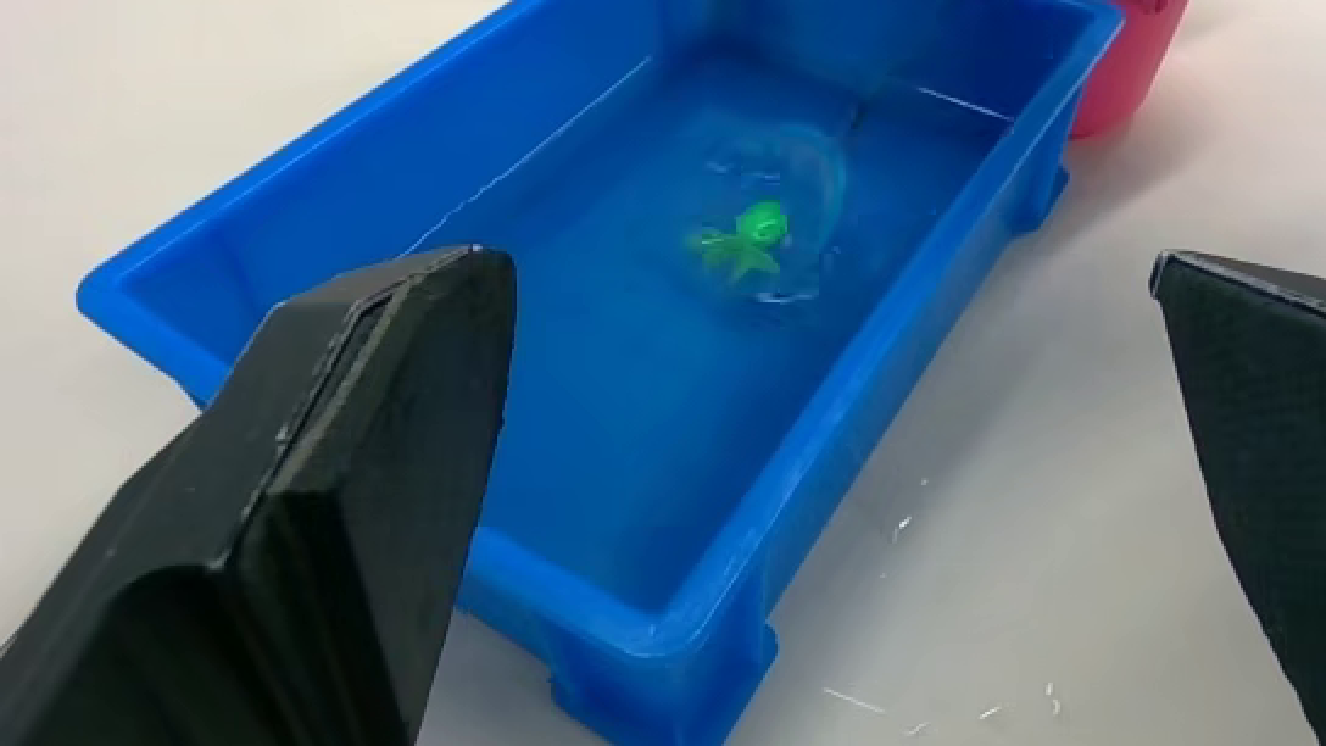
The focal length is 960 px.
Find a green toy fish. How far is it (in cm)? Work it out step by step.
Position in the image: (761, 223)
Endpoints: (706, 266), (787, 227)
Span in the image = √((787 - 706)² + (266 - 227)²) = 90 px
Physical span ≈ 3.0 cm
Distance from the camera = focal length · physical span / span in the image = 960 · 3.0 / 90 = 32.0 cm
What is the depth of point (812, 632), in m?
0.23
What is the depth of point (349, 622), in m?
0.06
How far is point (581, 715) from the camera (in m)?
0.20
